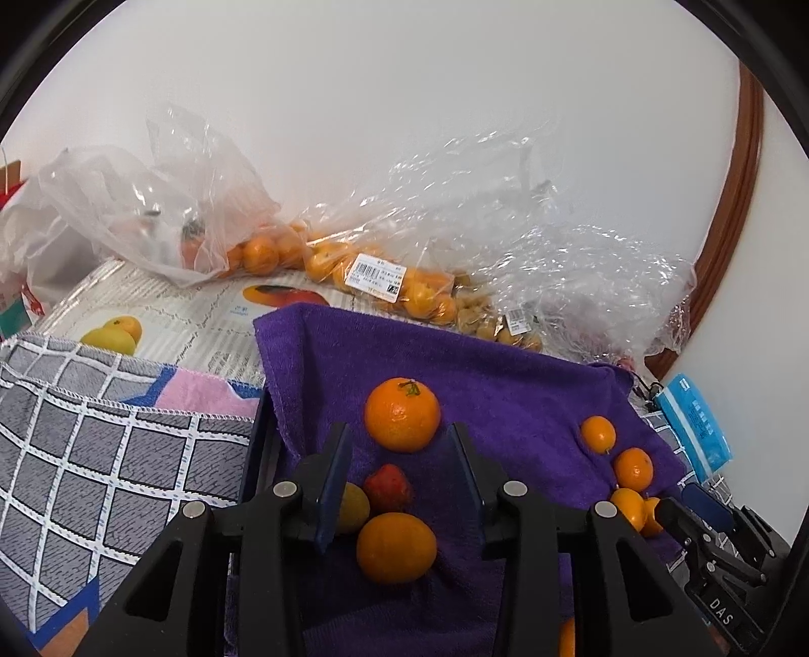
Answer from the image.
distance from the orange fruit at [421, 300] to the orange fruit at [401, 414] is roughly 16 cm
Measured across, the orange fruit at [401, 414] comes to 4 cm.
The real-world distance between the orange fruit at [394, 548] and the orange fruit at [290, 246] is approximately 30 cm.
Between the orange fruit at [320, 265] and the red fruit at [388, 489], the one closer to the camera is the red fruit.
